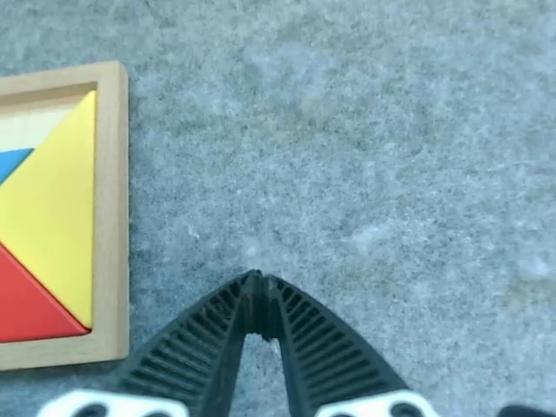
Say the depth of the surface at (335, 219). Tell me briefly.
14.9 cm from the camera.
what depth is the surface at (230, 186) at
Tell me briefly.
Around 15.6 cm.
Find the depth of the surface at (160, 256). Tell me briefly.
I'd estimate 15.2 cm.
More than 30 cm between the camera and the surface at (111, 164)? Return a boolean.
false
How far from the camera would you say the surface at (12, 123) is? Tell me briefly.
That's 17.1 cm.
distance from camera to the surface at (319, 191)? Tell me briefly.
About 15.2 cm from the camera.
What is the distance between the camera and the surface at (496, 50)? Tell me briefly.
About 15.9 cm.
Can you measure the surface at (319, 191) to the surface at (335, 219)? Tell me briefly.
The distance is about 1.3 cm.
